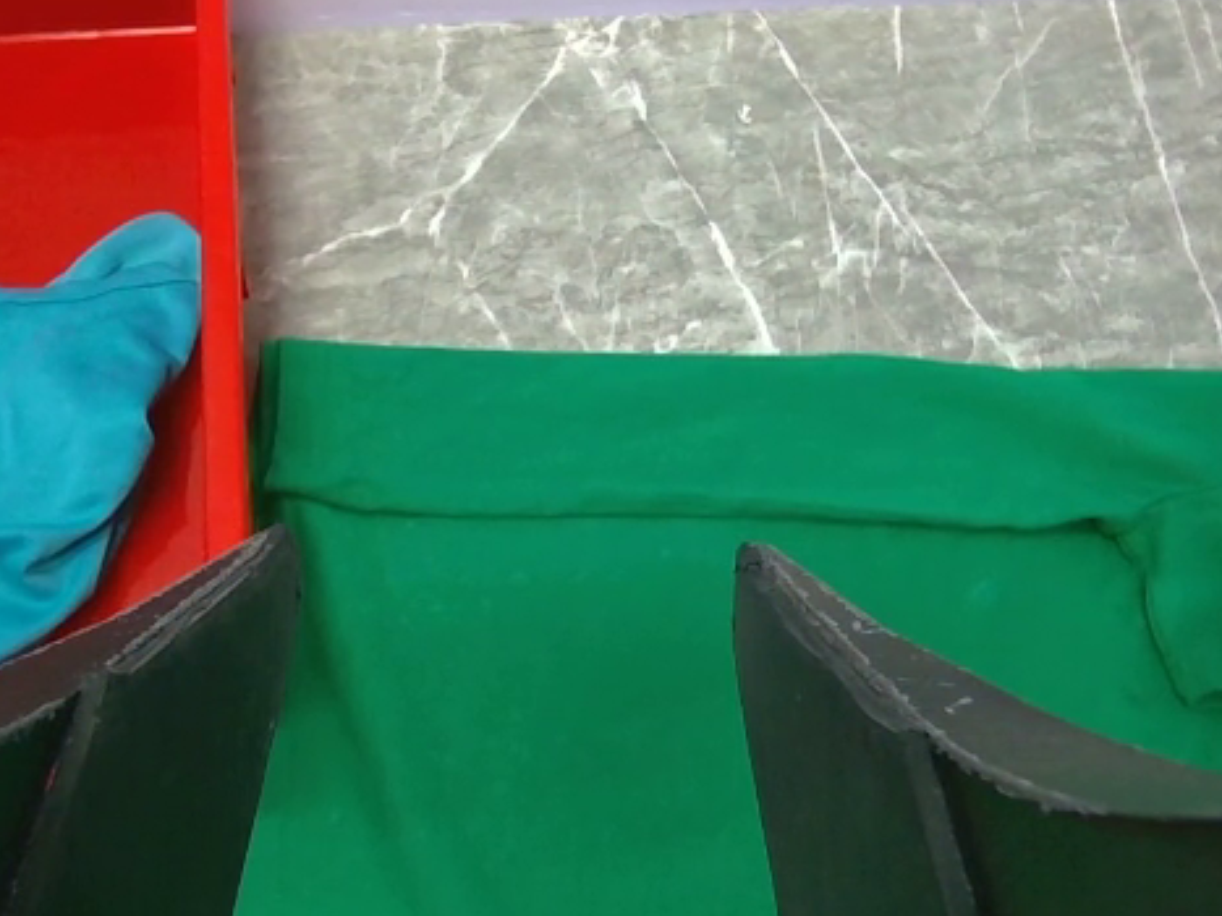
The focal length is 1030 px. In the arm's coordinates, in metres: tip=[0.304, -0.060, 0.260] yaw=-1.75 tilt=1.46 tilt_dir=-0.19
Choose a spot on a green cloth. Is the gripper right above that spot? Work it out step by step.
Green cloth: at (508, 864)
Going straight down, the gripper lands at: (477, 879)
Offset right in the picture ~ 0.010 m
Offset up in the picture ~ 0.005 m
Picture right, in the arm's axes = (cos(yaw), sin(yaw)) = (cos(-1.75), sin(-1.75)) = (-0.178, -0.984)
Picture up, in the arm's axes = (-sin(yaw), cos(yaw)) = (0.984, -0.178)
Move = offset right * picture right + offset up * picture up = 0.010 * (-0.178, -0.984) + 0.005 * (0.984, -0.178) = (0.003, -0.011) m
New position = tip + move = (0.304, -0.060) + (0.003, -0.011) = (0.307, -0.071) m
Distance to move = sqrt(0.003**2 + (-0.011)**2) = 0.011 m
Lined up (within 0.02 m)? 0.011 < 0.02, so yes
